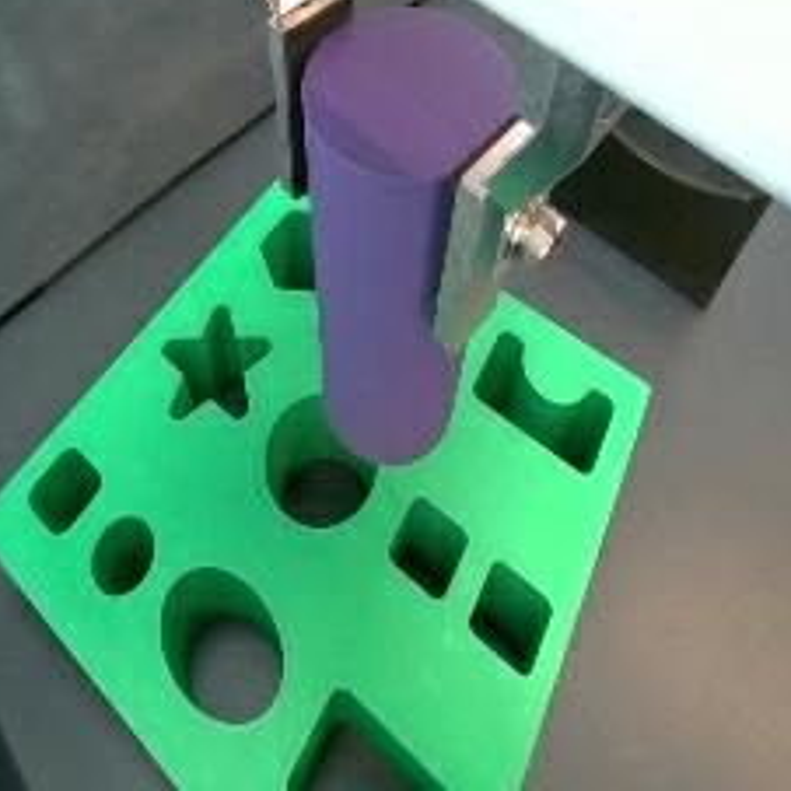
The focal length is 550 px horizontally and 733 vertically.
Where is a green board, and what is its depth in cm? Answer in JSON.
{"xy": [432, 624], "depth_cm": 22.0}
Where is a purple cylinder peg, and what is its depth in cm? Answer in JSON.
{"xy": [397, 103], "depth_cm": 13.1}
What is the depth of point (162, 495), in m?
0.25
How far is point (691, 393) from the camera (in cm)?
33.0
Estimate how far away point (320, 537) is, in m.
0.24
